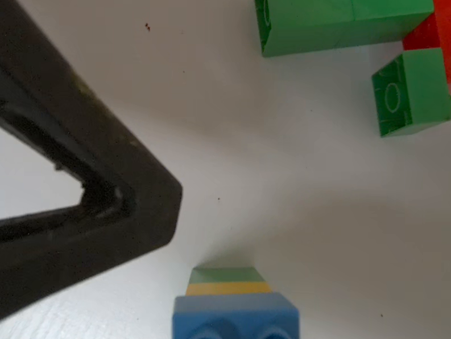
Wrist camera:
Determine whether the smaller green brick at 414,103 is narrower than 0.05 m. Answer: yes
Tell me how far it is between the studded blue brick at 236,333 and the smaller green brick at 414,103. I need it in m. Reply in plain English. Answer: The segment joining the studded blue brick at 236,333 and the smaller green brick at 414,103 has a length of 0.132 m.
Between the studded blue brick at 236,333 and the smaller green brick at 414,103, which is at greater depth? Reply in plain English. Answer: Ranking the studded blue brick at 236,333 and the smaller green brick at 414,103 by depth, the farther comes out as the smaller green brick.
